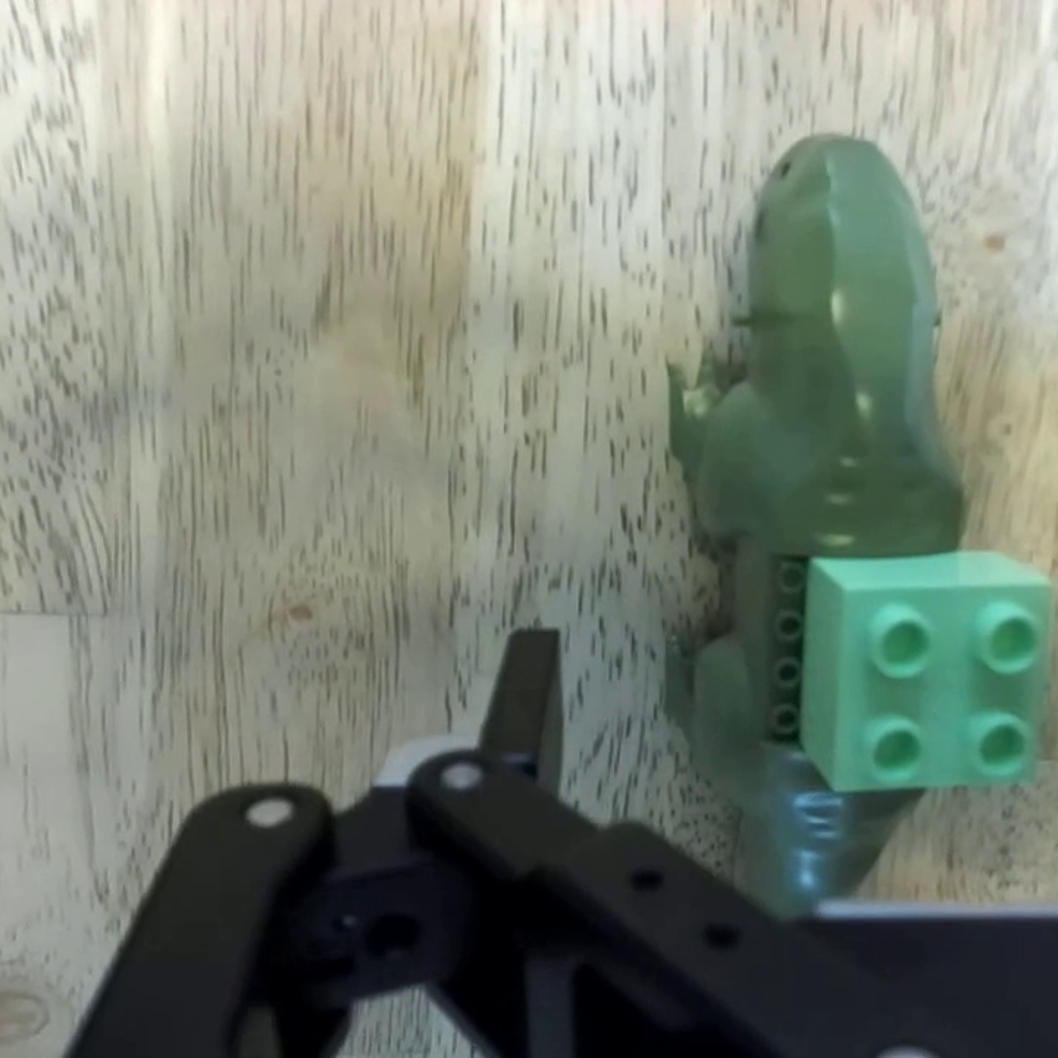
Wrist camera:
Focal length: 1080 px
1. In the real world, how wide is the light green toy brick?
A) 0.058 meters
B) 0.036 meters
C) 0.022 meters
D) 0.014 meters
B)
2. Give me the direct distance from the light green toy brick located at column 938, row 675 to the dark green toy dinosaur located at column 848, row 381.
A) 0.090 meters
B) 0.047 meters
B)
